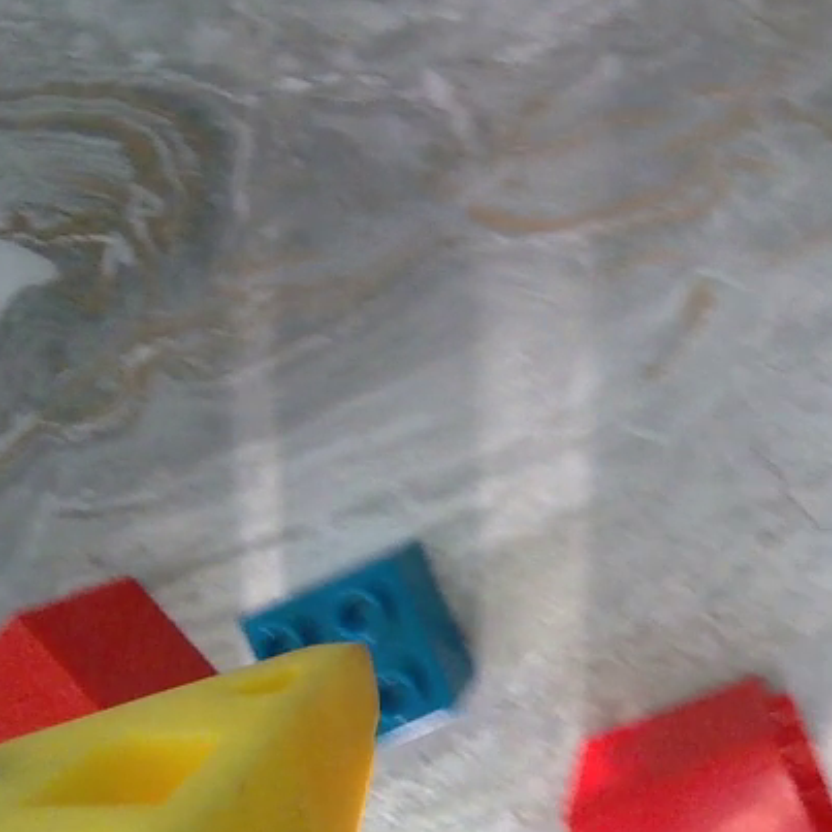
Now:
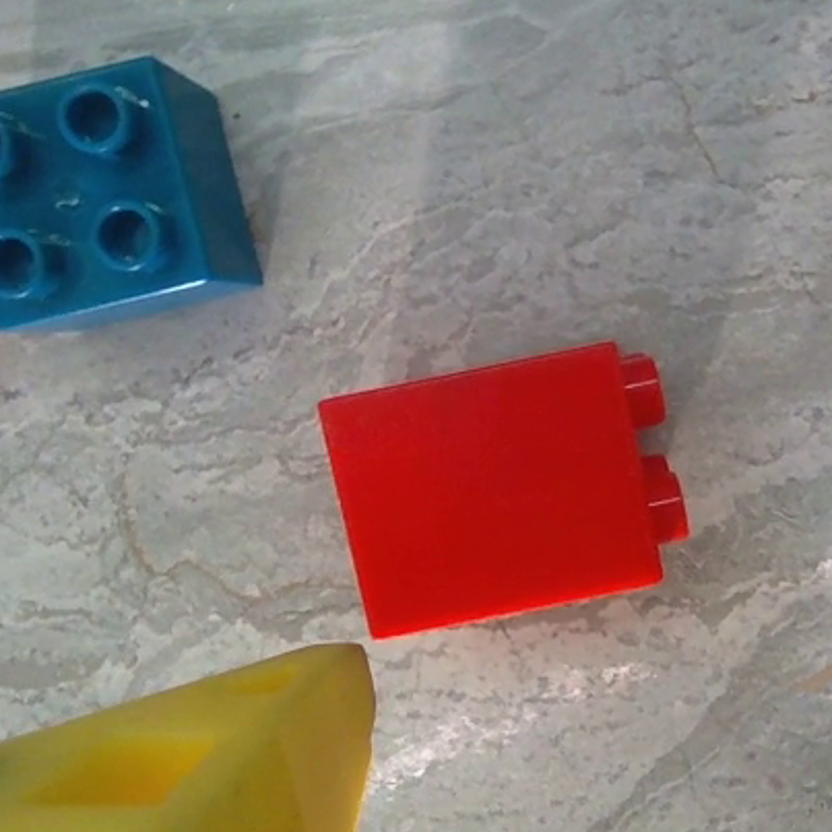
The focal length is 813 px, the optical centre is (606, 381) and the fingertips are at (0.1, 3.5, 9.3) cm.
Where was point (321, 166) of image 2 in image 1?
[505, 576]
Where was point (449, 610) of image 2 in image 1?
out of view
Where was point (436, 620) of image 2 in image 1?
out of view
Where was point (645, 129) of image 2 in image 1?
[751, 501]
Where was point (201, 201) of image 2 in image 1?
[431, 640]
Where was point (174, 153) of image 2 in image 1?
[411, 616]
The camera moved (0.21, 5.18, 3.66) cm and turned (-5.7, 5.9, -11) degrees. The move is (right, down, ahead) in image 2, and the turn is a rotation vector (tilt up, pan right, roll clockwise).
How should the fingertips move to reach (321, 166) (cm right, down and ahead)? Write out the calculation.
In image 1: (505, 576)
Lens distortion: small
Without the rotation = (505, 576) rotated by (5.7, -5.9, 11) degrees = (394, 465)
Shift in y = 465 - 166 = 299 px
Pixels from centre = 465 - 381 = 84 px
Depth = (focal length * move down - pixels from centre * move ahead) / shift = (813 * 5.18 - 84 * 3.66) / 299 = (4211.34 - 307.44) / 299 = 3903.9 / 299 = 13.1 cm
Right of the camera = (x - centre x) * depth / focal length = (321 - 606) * 13.1 / 813 = -4.6 cm
Down from the camera = (y - centre y) * depth / focal length = (166 - 381) * 13.1 / 813 = -3.5 cm
From the fingertips = (right, down, depth) - fingertips = (-4.6, -3.5, 13.1) - (0.1, 3.5, 9.3) = (-4.7, -7.0, 3.8) cm
Between the fingers? no
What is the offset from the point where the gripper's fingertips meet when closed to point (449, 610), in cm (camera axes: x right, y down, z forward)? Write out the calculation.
In image 1: out of view, so can't triangulate
Estimated depth: about 10.5 cm
Right of the camera = (x - centre x) * depth / focal length = (449 - 606) * 10.5 / 813 = -2.0 cm
Down from the camera = (y - centre y) * depth / focal length = (610 - 381) * 10.5 / 813 = 3.0 cm
From the fingertips = (right, down, depth) - fingertips = (-2.0, 3.0, 10.5) - (0.1, 3.5, 9.3) = (-2.1, -0.5, 1.2) cm
Between the fingers? maybe
